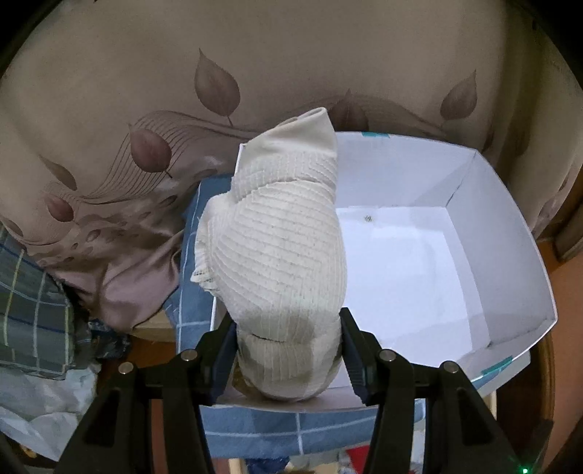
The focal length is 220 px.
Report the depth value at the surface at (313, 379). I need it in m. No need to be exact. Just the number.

0.10

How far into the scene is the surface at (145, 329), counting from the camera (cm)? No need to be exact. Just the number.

46

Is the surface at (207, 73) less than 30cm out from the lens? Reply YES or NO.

YES.

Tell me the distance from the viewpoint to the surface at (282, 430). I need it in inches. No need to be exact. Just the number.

6

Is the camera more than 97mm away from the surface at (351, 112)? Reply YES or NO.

YES.

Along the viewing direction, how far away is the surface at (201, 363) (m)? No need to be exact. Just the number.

0.07

